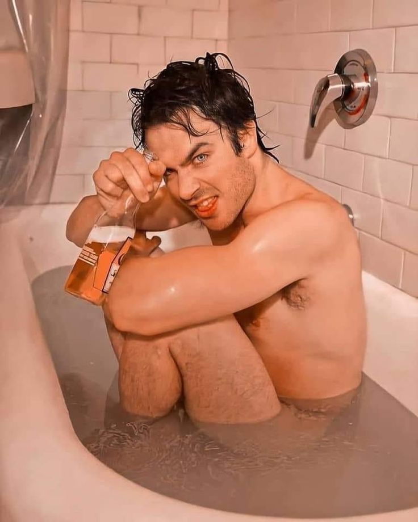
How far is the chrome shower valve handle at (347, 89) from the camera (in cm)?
138.9
